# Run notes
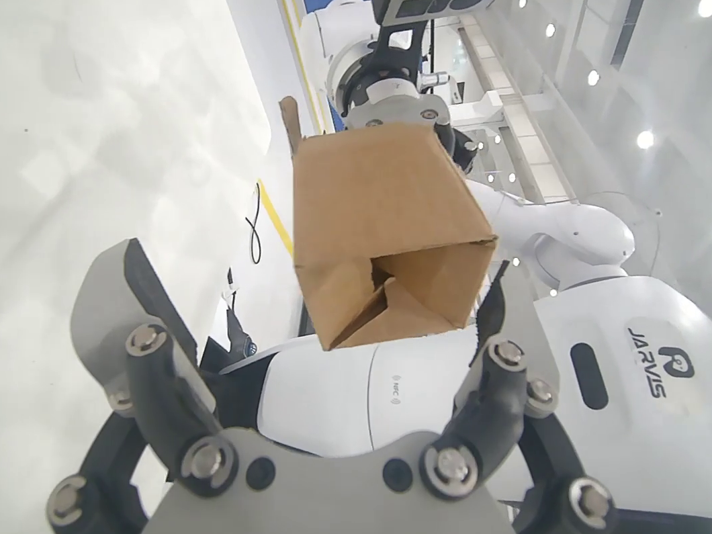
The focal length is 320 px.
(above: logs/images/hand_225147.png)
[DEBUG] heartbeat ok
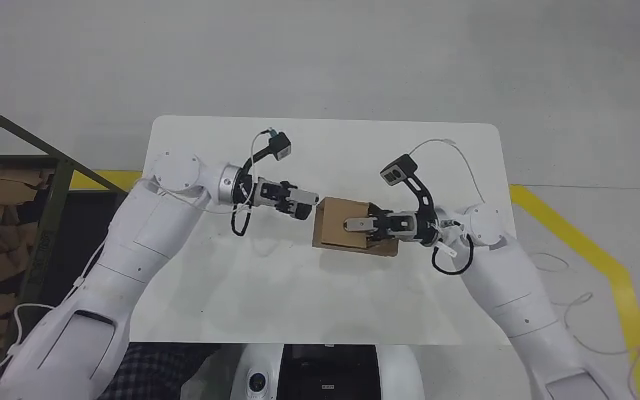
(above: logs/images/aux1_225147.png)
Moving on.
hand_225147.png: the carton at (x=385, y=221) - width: 7.9 centimeters.
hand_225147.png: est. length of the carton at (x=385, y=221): 12.0 centimeters.
